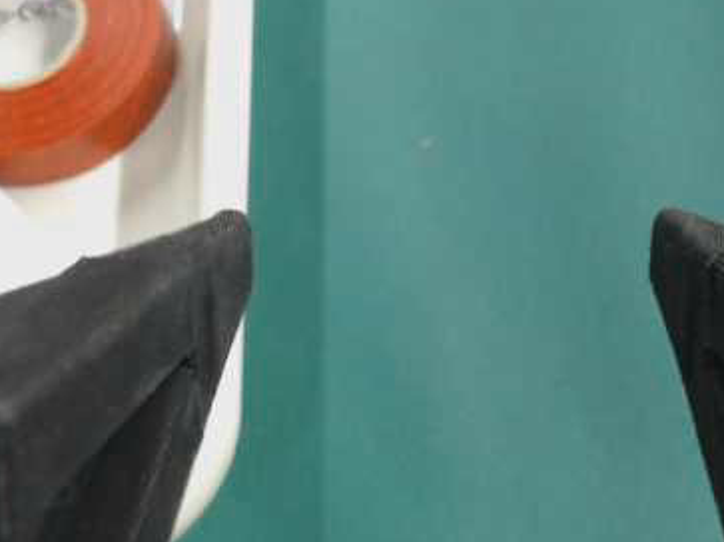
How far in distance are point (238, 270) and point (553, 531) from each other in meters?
0.14

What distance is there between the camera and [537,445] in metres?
0.29

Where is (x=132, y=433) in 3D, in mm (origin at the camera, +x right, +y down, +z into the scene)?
(-25, 18, 141)

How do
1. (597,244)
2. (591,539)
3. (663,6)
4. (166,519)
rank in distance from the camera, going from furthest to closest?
1. (663,6)
2. (597,244)
3. (591,539)
4. (166,519)

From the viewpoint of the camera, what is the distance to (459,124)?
0.32 metres

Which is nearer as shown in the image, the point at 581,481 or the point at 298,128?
the point at 581,481

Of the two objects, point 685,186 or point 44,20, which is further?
point 44,20

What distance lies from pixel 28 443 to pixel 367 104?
0.24 m

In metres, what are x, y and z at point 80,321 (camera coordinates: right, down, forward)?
(-0.026, 0.005, 0.119)

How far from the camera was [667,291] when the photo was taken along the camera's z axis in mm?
154

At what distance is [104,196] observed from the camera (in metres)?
0.32

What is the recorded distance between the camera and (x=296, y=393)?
0.30 metres

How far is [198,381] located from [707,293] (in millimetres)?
59

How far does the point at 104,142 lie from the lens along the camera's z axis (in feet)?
1.05

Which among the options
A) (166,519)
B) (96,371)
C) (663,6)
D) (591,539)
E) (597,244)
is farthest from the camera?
(663,6)

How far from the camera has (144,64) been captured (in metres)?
0.32

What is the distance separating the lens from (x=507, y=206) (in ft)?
1.03

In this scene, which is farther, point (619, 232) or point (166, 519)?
point (619, 232)

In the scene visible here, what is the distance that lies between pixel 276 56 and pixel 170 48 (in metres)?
0.03

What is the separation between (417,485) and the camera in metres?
0.29

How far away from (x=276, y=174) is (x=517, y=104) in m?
0.06

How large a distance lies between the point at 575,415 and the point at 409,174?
74mm

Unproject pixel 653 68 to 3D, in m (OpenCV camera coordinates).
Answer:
(0.075, -0.052, 0.324)
